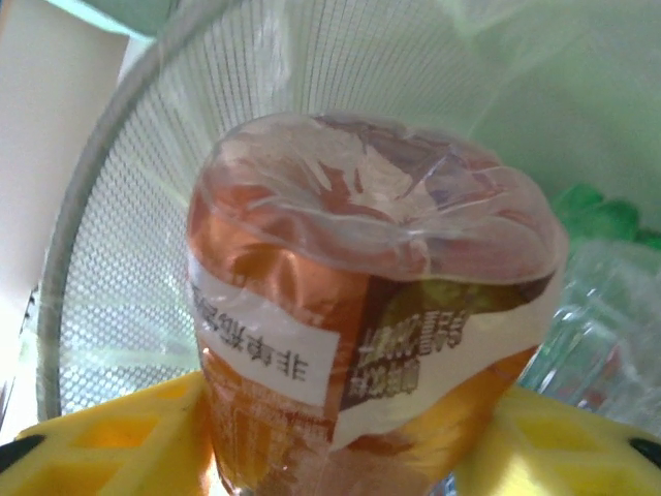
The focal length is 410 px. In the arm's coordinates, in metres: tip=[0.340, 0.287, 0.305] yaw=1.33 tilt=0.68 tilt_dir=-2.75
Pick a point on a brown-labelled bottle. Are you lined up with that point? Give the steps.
Brown-labelled bottle: at (372, 310)
Where the gripper would land if it went straight down: (334, 393)
Gap right in the image: about 0.021 m
Gap up in the image: about 0.023 m
Image right, in the arm's axes = (cos(yaw), sin(yaw)) = (cos(1.33), sin(1.33)) = (0.238, 0.971)
Image up, in the arm's axes = (-sin(yaw), cos(yaw)) = (-0.971, 0.238)
Move = gap right * image right + gap up * image up = 0.021 * (0.238, 0.971) + 0.023 * (-0.971, 0.238) = (-0.017, 0.026) m
New position = tip + move = (0.340, 0.287) + (-0.017, 0.026) = (0.323, 0.313) m
Distance to move = sqrt((-0.017)^2 + 0.026^2) = 0.031 m
Lined up (within 0.02 m)? 0.031 >= 0.02, so no
